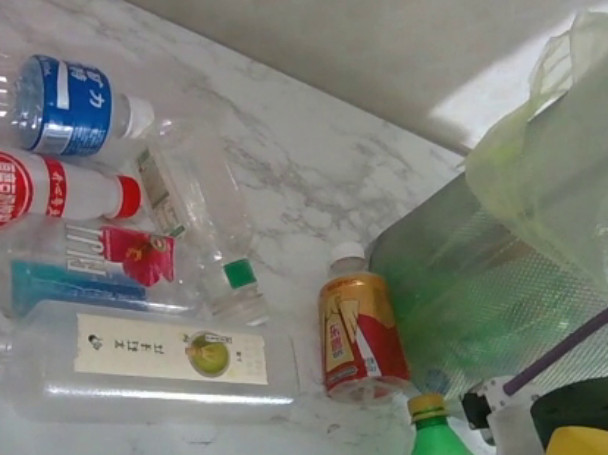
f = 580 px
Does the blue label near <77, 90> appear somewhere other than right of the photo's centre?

Yes

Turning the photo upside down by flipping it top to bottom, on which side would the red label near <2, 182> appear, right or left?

Left

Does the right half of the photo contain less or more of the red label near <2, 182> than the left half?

Less

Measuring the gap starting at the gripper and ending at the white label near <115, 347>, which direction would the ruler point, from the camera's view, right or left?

Left

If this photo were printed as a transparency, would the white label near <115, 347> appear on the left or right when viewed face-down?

Right

